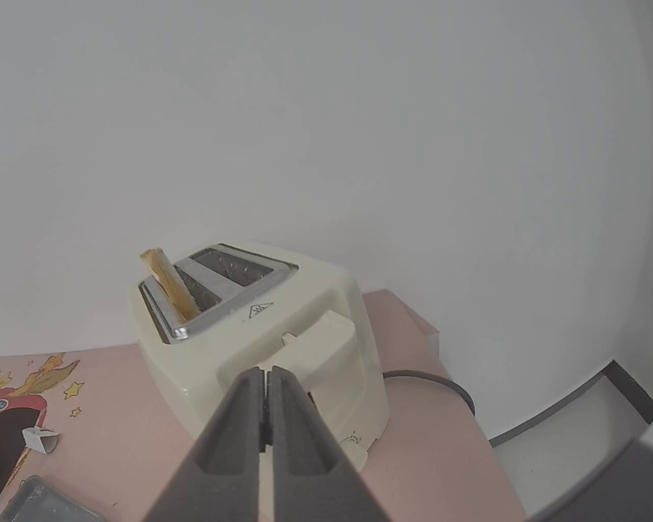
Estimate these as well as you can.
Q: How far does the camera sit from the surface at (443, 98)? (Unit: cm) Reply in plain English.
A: In camera coordinates, the surface at (443, 98) has a depth of 31.6 cm.
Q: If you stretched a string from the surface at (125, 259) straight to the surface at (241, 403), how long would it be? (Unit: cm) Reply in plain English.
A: The distance from the surface at (125, 259) to the surface at (241, 403) is 37.6 cm.
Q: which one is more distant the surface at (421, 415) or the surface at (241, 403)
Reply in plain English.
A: Of the surface at (421, 415) and the surface at (241, 403), the more distant from the viewpoint is the surface at (421, 415).
